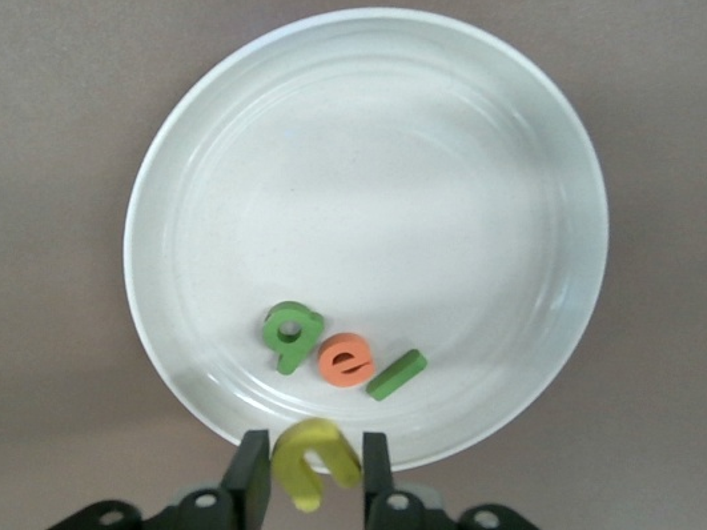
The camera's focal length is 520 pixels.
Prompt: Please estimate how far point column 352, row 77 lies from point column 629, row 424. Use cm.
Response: 24.1 cm

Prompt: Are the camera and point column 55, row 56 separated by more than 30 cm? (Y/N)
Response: N

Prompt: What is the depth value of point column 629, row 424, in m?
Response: 0.287 m

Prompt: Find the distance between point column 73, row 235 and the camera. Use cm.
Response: 21.7 cm

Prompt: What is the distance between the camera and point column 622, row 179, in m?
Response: 0.238 m

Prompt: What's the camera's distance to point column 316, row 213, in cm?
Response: 22.2 cm

